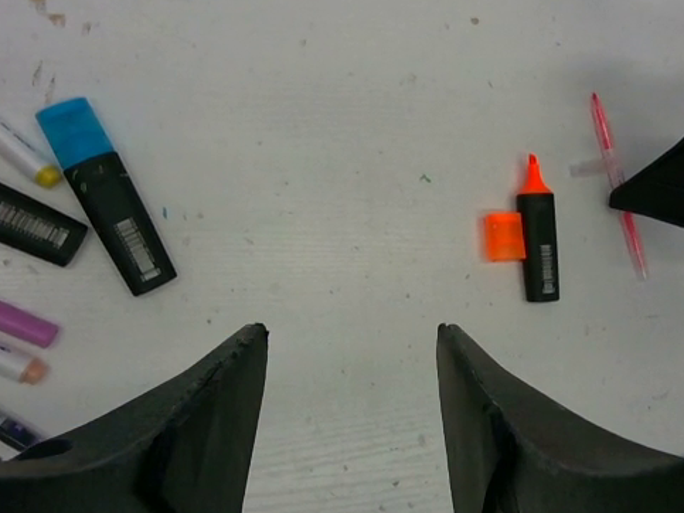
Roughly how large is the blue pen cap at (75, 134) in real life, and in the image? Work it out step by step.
Actual size: about 3.2 cm
Opposite edges: (59, 104), (88, 159)
Size in the image = sqrt((88 - 59)^2 + (159 - 104)^2) = 62 px
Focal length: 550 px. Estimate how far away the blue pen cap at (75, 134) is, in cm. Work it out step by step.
Depth = focal length * actual size / size in the image = 550 * 3.2 / 62 = 28.4 cm
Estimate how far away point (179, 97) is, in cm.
31.0
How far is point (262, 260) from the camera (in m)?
0.31
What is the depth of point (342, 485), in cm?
31.4
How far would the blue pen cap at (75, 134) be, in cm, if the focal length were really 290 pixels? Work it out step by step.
Depth = focal length * actual size / size in the image = 290 * 3.2 / 62 = 15.0 cm
